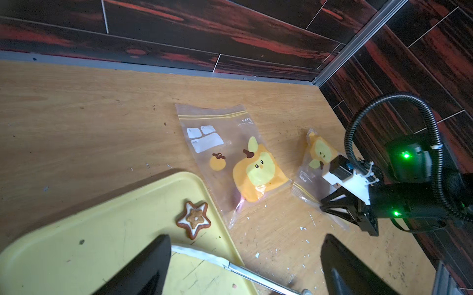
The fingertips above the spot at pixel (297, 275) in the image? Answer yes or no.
Yes.
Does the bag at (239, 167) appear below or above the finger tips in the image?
Above.
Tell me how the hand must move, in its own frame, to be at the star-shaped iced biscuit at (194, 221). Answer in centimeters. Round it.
Left 7 cm, down 11 cm, forward 11 cm.
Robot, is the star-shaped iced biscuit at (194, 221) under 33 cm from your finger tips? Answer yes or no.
Yes.
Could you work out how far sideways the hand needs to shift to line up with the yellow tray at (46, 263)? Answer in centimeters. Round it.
Left 21 cm.
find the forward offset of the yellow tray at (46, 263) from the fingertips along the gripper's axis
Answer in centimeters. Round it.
4 cm.
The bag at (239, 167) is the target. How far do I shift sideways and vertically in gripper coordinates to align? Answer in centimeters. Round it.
Left 1 cm, down 8 cm.
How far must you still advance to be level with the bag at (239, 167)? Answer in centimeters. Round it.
19 cm.
